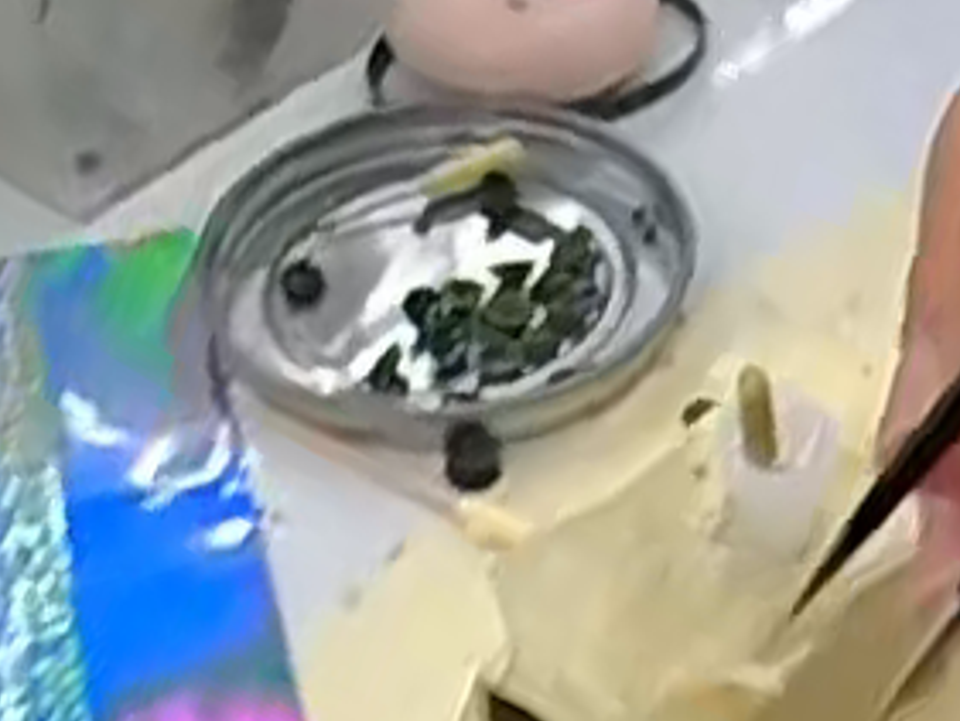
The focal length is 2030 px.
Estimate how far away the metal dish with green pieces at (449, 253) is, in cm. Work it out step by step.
Endpoints: (199, 269), (696, 269)
Physical span ~ 8.3 cm
Span in the image = 696 - 199 = 497 px
Distance from the camera = focal length * physical span / span in the image = 2030 * 8.3 / 497 = 33.9 cm
